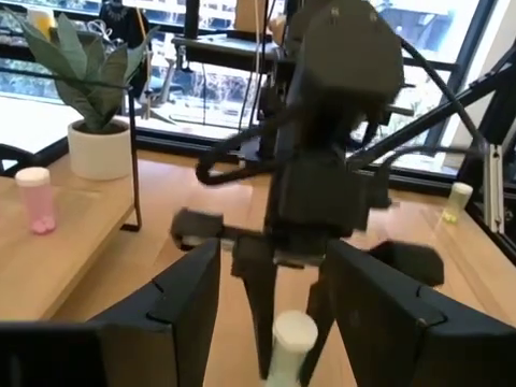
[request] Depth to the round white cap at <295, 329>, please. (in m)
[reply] 0.211 metres
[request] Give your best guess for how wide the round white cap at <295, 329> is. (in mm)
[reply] 28 millimetres
